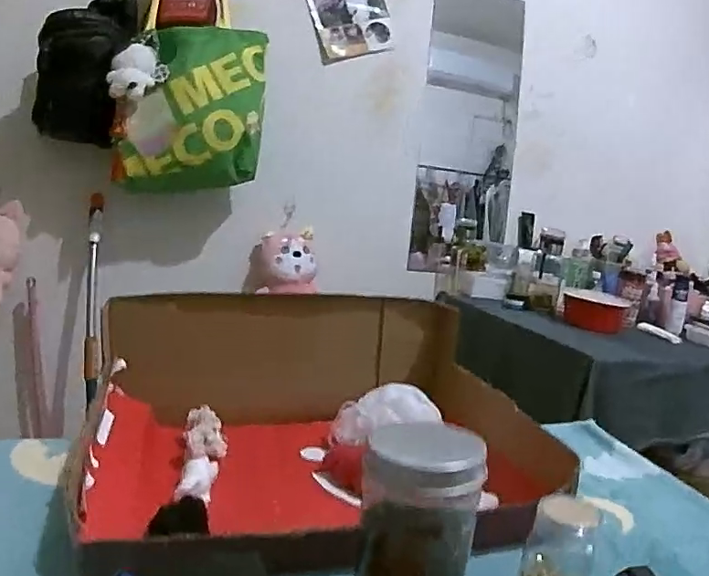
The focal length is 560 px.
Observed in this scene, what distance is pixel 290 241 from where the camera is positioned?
135.6 centimetres

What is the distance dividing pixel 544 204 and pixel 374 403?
129.3 cm

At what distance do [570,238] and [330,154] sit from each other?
78.3 centimetres

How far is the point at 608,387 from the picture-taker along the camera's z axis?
92.6 cm

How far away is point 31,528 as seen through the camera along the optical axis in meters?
0.33

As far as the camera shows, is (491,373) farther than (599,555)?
Yes

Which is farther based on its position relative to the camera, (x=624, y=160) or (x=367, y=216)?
(x=624, y=160)

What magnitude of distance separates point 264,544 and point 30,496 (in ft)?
0.73

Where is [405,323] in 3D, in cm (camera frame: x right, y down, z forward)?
(5.4, 3.8, 59.4)

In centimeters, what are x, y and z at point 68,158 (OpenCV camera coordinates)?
(-68.8, -34.9, 122.8)

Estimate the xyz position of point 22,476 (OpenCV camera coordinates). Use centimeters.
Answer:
(-29.3, 14.8, 40.7)

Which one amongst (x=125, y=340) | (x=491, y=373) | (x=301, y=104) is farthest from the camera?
(x=301, y=104)

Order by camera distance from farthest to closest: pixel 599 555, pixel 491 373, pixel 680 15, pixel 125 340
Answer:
pixel 680 15 → pixel 491 373 → pixel 125 340 → pixel 599 555

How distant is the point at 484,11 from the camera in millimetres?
1470

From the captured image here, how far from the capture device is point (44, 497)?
0.38m

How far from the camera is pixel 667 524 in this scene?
404 millimetres

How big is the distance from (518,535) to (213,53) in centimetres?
110.9

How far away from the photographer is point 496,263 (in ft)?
5.04

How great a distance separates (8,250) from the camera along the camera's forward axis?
1141 mm

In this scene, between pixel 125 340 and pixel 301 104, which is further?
pixel 301 104

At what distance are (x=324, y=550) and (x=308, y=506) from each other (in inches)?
3.38

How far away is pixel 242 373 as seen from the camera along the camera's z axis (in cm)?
55.1

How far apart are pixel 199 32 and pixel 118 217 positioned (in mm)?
484
